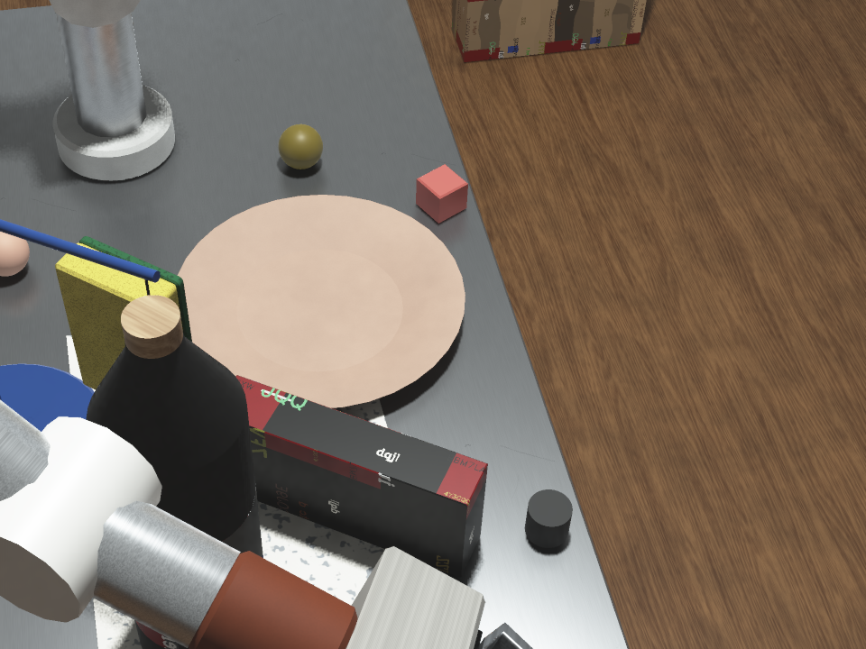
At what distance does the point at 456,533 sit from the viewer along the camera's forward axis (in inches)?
37.03

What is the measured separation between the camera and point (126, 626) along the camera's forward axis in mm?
945

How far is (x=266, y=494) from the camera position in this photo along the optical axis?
1004mm

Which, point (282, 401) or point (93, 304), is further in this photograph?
point (282, 401)

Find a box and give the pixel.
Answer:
[364,479]

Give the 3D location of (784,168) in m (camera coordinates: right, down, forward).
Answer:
(0.581, -0.259, 2.317)

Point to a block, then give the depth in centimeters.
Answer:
[441,193], 119.6 centimeters

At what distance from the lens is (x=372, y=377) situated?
1082 millimetres

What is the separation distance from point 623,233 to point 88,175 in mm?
1141

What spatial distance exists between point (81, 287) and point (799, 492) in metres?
1.283

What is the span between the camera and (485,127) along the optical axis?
7.745 ft

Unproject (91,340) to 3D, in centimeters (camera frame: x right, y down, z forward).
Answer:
(-21.3, 1.0, 87.2)

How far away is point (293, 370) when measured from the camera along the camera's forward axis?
109.4cm

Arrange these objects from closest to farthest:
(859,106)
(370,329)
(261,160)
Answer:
(370,329) → (261,160) → (859,106)

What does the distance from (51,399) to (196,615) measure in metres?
0.542

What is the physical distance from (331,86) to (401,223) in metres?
0.217

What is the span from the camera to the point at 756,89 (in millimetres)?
2453

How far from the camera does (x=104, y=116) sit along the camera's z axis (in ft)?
3.963

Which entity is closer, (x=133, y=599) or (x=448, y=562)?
(x=133, y=599)
